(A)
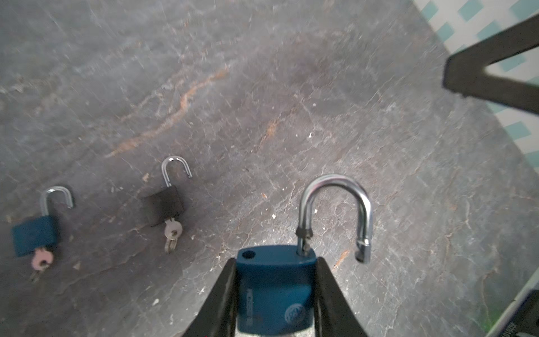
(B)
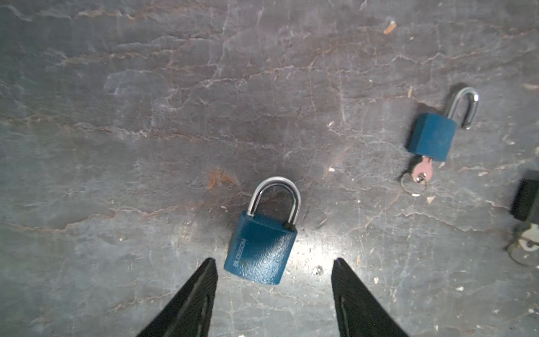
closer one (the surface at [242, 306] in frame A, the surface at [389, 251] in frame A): the surface at [242, 306] in frame A
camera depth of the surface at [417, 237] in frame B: 14 cm
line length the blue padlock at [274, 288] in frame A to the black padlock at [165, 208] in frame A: 15 cm
